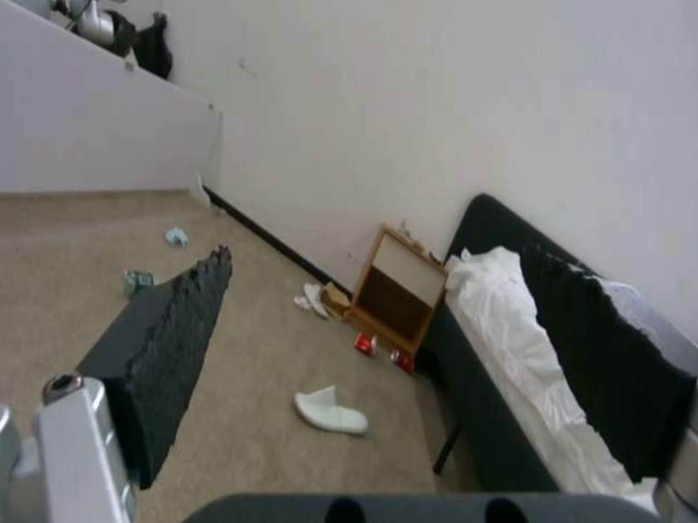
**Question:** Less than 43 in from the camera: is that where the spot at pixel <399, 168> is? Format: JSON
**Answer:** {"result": false}

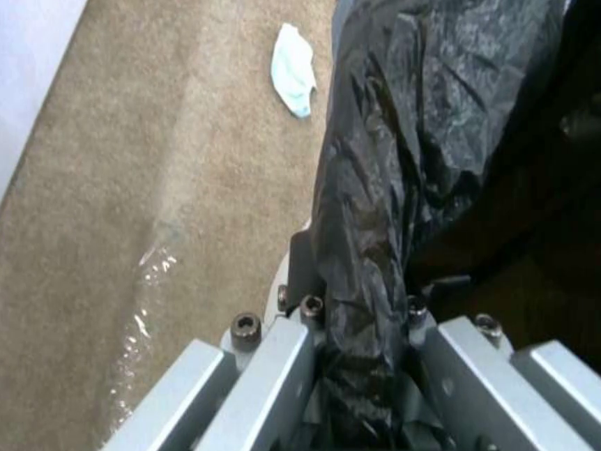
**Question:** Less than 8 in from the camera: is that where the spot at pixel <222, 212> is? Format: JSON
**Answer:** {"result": false}

